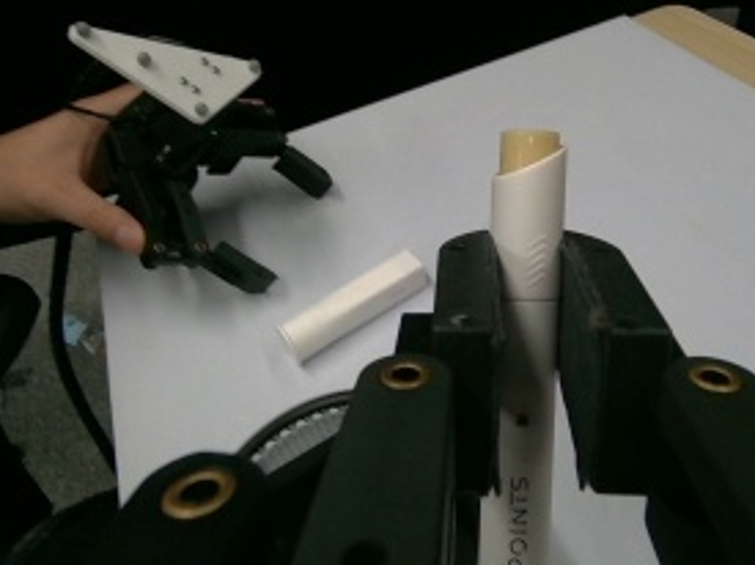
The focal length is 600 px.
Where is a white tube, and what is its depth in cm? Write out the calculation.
Pixel: (396, 281)
Endpoints: (287, 345), (421, 263)
Size in pixels = √((421 − 287)² + (345 − 263)²) = 157 px
True size ≈ 8.6 cm
Depth = focal length × true size ÷ size in pixels = 600 × 8.6 ÷ 157 = 32.9 cm
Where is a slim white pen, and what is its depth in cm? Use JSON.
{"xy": [533, 154], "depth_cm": 9.2}
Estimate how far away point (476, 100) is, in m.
0.502
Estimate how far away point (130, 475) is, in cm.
29.1
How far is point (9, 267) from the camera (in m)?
1.392
